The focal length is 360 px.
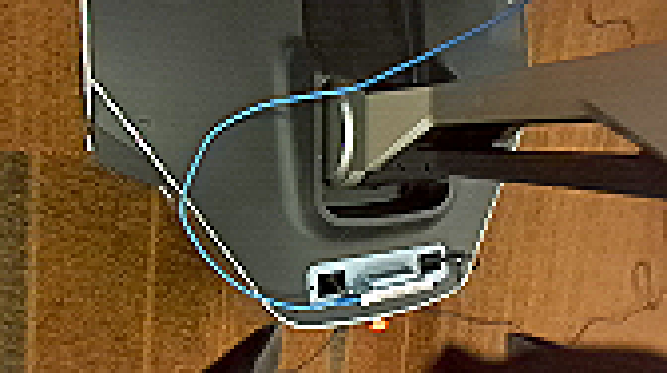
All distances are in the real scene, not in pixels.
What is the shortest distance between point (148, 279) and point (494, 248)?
3.004 ft

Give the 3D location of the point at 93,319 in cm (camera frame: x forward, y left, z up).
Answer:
(64.4, 42.9, -23.8)

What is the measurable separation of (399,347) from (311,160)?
74.7 centimetres

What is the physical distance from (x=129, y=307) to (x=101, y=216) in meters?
0.178

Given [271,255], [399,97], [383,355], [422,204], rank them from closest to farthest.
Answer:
[399,97] → [271,255] → [422,204] → [383,355]

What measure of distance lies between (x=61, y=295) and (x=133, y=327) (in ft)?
0.431

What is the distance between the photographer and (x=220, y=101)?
391 mm

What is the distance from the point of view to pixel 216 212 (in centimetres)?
38.7

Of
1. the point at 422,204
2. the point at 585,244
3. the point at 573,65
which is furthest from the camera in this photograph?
the point at 585,244

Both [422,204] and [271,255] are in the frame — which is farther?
[422,204]

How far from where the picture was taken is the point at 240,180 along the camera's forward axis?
0.394 meters

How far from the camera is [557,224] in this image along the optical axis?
1.177m

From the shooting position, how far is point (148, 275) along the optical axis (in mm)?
672

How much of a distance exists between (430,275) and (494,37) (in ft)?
1.288

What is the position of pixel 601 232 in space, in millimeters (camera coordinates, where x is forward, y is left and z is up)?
(1285, -958, -162)

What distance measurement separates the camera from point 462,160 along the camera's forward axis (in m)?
0.279

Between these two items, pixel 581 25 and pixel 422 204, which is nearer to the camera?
pixel 422 204

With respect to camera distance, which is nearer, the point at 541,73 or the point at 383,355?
the point at 541,73

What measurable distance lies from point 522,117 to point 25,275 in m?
0.753

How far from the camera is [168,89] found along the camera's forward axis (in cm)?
37.4

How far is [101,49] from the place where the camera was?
1.152ft

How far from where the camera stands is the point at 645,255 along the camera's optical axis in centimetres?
143.1

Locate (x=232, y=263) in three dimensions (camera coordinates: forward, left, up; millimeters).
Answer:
(428, 120, -92)
